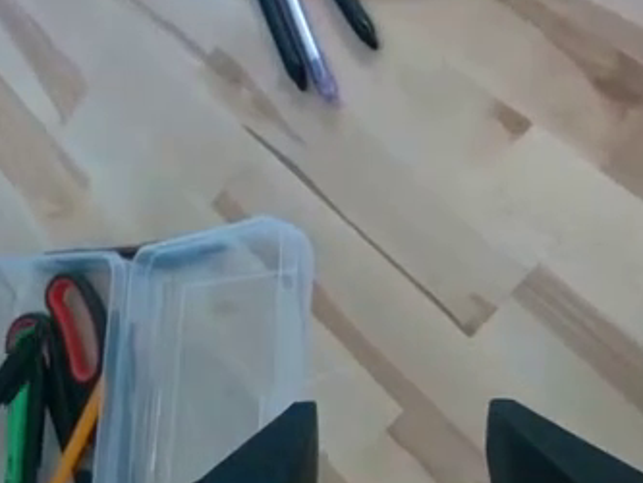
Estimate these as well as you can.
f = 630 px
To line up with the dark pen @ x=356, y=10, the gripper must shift left.
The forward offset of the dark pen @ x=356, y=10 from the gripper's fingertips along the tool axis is 25 centimeters.
